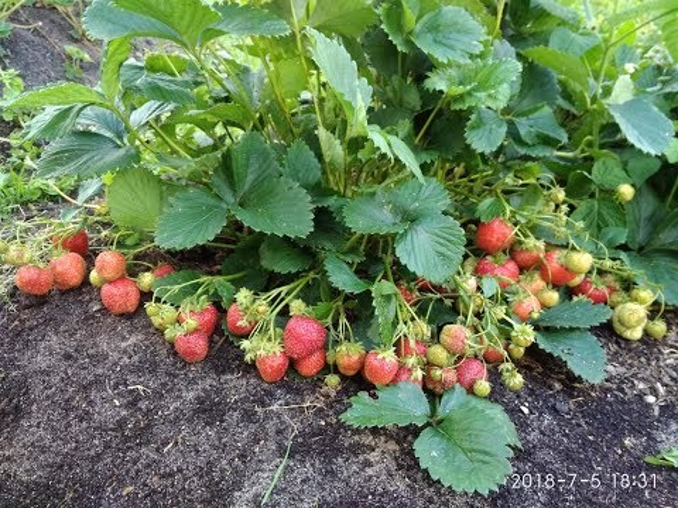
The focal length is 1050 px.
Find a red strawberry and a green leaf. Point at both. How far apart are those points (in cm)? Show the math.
Red strawberry: pixel (302, 336), depth ≈ 83.3 cm
Green leaf: pixel (466, 448), depth ≈ 77.7 cm
Gap in the image plane ≈ 14.5 cm
Depth gap = 83.3 - 77.7 = 5.6 cm
Total distance = sqrt(gap in the image plane^2 + depth gap^2) = sqrt(14.5^2 + 5.6^2) = 15.5 cm
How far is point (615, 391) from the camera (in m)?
0.936
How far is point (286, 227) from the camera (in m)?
0.819
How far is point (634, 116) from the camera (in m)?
0.957
